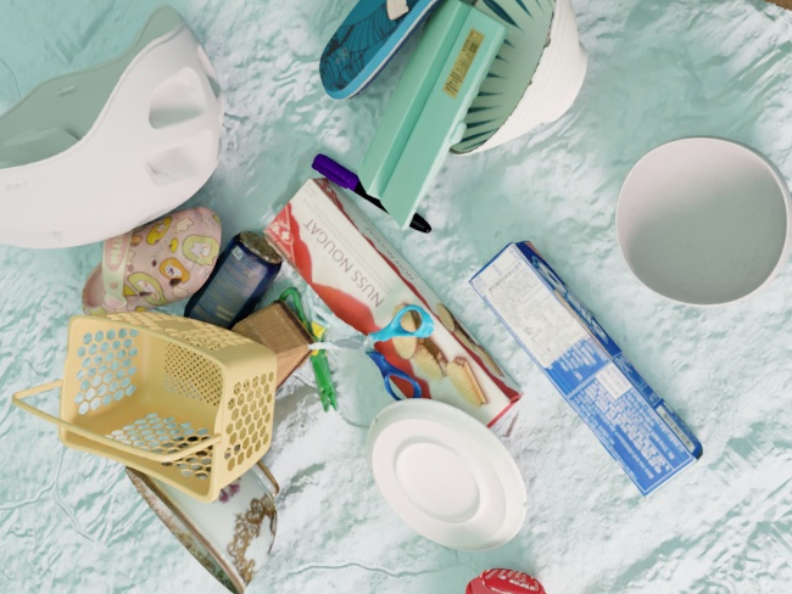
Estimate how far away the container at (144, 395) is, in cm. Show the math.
Edges: (65, 357), (271, 440)
True size parallel to the image plane ≈ 19.2 cm
Apparent size = sqrt((271 - 65)^2 + (440 - 357)^2) = 222 px
Focal length ≈ 1120 px
Distance = focal length * true size / apparent size = 1120 * 19.2 / 222 = 96.9 cm
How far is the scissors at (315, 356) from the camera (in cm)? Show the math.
Edges: (282, 291), (337, 409)
True size parallel to the image plane ≈ 12.2 cm
Apparent size = sqrt((337 - 282)^2 + (409 - 291)^2) = 130 px
Distance = focal length * true size / apparent size = 1120 * 12.2 / 130 = 105.1 cm
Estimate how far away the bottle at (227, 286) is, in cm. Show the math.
Edges: (264, 235), (204, 322)
True size parallel to the image plane ≈ 10.1 cm
Apparent size = sqrt((264 - 204)^2 + (322 - 235)^2) = 106 px
Distance = focal length * true size / apparent size = 1120 * 10.1 / 106 = 106.7 cm
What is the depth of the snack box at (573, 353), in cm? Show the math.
Edges: (495, 255), (675, 474)
True size parallel to the image plane ≈ 23.4 cm
Apparent size = sqrt((675 - 495)^2 + (474 - 255)^2) = 283 px
Distance = focal length * true size / apparent size = 1120 * 23.4 / 283 = 92.6 cm
